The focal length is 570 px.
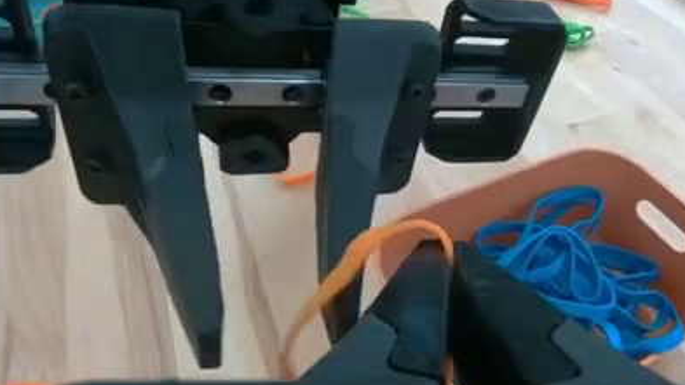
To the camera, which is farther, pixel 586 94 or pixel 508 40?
pixel 586 94

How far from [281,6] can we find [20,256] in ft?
0.797

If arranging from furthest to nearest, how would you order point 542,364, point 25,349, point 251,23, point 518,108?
point 25,349, point 518,108, point 251,23, point 542,364

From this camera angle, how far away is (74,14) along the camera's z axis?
12.7cm

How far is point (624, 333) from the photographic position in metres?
0.252

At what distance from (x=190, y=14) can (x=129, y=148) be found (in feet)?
0.146

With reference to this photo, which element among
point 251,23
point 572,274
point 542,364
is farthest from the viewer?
point 572,274

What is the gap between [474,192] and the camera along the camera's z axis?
270 mm

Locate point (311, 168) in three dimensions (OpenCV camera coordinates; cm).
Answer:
(-1.9, -1.6, 36.2)

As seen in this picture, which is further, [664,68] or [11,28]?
[664,68]

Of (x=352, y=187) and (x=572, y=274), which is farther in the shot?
(x=572, y=274)

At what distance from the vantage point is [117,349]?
0.280 metres

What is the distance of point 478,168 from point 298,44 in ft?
0.761

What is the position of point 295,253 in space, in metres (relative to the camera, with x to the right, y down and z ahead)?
(-0.025, 0.033, 0.317)

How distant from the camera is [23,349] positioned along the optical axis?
0.281 metres

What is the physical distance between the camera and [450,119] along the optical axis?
190mm

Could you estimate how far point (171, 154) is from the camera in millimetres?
124

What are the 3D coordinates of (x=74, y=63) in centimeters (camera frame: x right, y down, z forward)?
(-5.9, -2.9, 13.1)

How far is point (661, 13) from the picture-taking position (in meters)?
0.509

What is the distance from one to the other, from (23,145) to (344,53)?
0.098 meters

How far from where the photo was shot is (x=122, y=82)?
0.423ft

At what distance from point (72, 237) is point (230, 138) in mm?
196

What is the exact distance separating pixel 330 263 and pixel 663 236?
229 mm
